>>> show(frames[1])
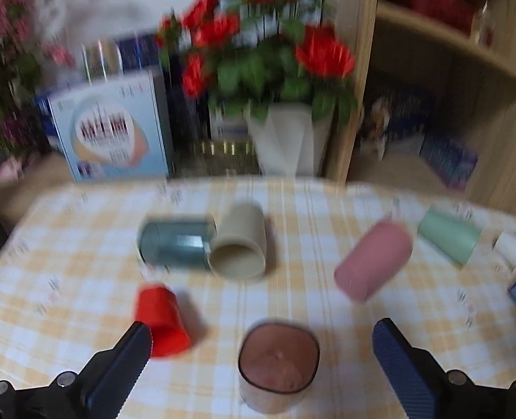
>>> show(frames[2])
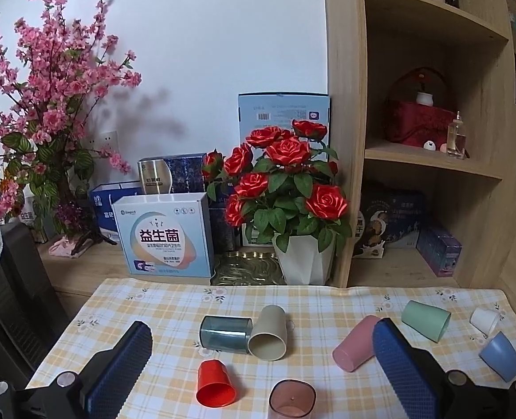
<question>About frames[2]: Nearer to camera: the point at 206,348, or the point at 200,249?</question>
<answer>the point at 206,348</answer>
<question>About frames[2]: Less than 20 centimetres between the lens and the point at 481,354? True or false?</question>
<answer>false</answer>
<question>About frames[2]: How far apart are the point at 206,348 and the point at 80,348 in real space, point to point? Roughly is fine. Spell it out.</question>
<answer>thirty centimetres</answer>
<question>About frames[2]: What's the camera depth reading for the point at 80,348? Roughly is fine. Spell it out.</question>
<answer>forty-six centimetres</answer>
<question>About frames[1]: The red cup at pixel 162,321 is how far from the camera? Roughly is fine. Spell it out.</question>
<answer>twenty-four centimetres</answer>
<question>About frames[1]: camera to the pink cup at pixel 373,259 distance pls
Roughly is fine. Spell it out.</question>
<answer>thirty-one centimetres</answer>
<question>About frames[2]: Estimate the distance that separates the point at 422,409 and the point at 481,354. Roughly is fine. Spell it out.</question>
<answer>fifty-eight centimetres</answer>
